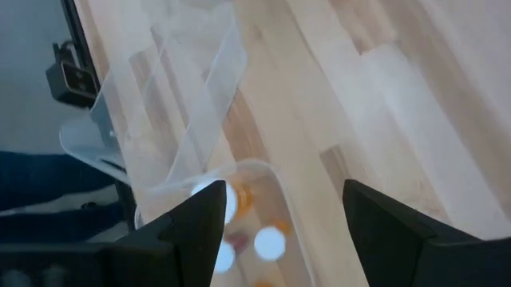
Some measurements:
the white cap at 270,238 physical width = 2.7 cm
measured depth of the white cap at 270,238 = 22.3 cm
